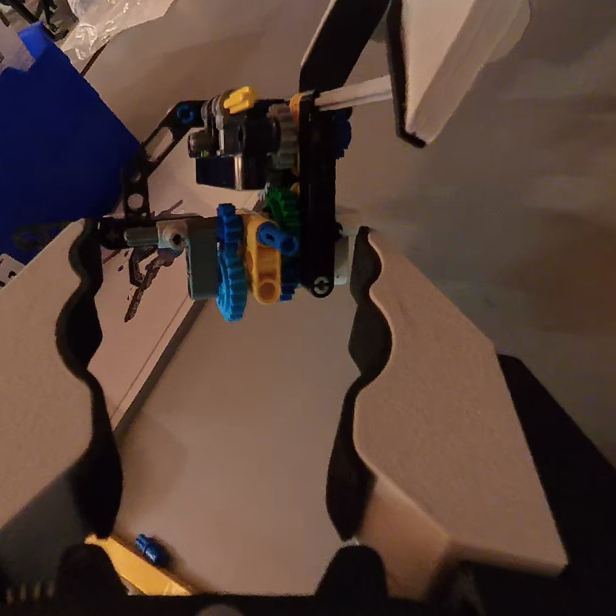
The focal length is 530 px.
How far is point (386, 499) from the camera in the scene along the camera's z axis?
7.2 cm

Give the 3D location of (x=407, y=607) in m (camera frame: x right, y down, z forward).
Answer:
(0.009, 0.030, 0.056)

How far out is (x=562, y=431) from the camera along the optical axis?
84mm

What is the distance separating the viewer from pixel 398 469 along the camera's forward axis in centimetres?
7.4

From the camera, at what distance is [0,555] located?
0.058 metres

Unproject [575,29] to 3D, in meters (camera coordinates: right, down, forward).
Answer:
(0.094, -0.102, 0.204)

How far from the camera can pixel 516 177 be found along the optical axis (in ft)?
0.615

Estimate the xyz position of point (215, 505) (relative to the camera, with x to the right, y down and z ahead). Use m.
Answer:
(-0.034, 0.068, 0.185)

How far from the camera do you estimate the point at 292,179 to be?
0.469ft

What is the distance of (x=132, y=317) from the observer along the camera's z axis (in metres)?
0.258

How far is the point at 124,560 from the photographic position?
0.599ft

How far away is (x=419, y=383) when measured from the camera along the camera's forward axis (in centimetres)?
8.9
